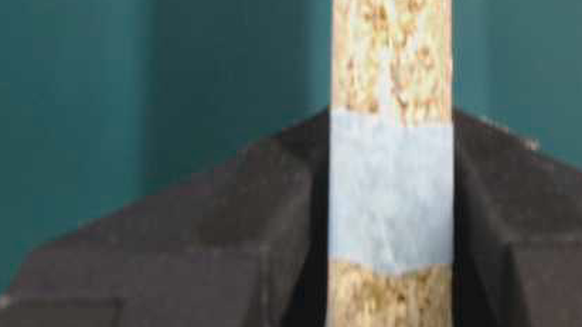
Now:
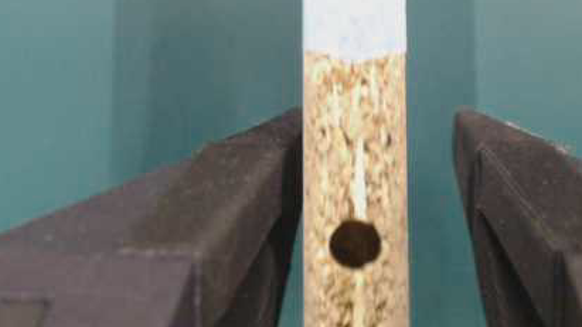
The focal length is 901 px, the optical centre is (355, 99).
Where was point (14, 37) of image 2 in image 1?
out of view
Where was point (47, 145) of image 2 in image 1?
out of view
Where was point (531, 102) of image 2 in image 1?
out of view
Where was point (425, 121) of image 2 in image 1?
out of view
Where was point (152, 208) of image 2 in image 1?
on the gripper
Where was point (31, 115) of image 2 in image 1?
out of view
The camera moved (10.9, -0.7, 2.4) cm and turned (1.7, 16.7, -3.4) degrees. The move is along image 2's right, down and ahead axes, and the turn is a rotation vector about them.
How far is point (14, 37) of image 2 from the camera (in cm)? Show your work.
In image 1: out of view, so can't triangulate
Estimated depth ≈ 17.8 cm
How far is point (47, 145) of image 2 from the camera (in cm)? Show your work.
In image 1: out of view, so can't triangulate
Estimated depth ≈ 17.5 cm
